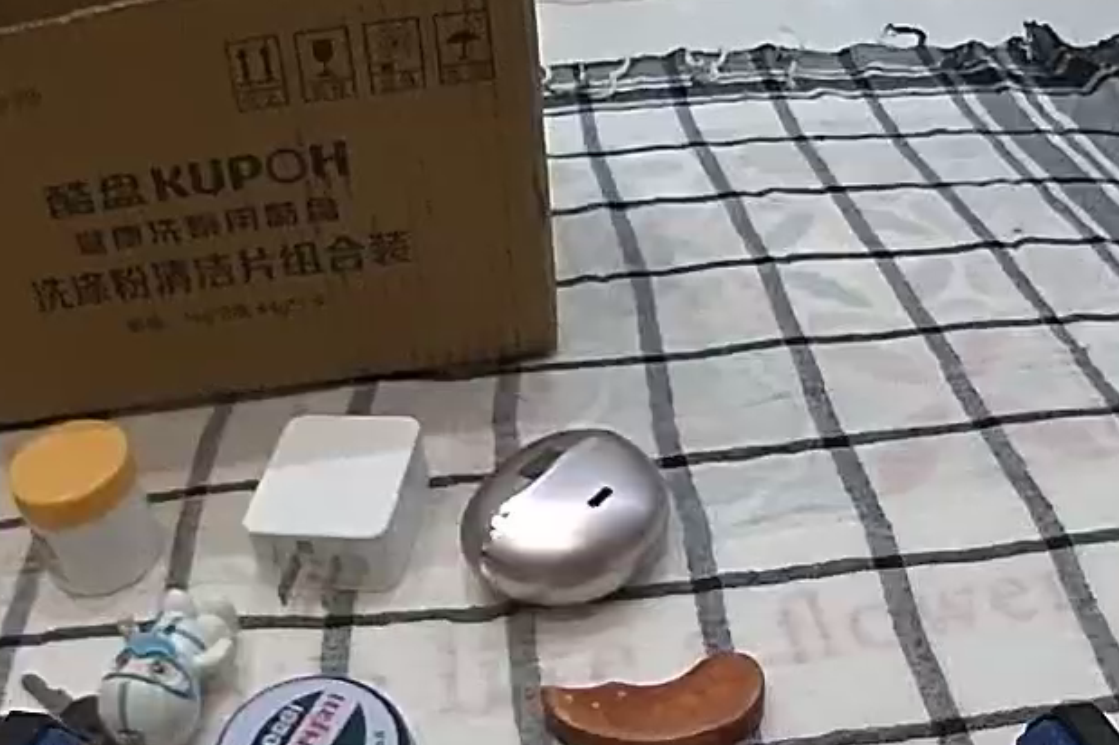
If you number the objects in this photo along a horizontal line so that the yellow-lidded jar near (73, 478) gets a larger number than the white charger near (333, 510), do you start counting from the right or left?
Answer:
Right
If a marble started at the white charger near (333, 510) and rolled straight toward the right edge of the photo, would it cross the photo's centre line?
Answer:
Yes
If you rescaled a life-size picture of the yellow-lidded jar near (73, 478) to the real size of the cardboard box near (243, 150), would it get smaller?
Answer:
No
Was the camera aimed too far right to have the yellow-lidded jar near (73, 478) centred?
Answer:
Yes
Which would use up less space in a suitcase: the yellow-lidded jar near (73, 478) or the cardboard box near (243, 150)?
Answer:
The yellow-lidded jar
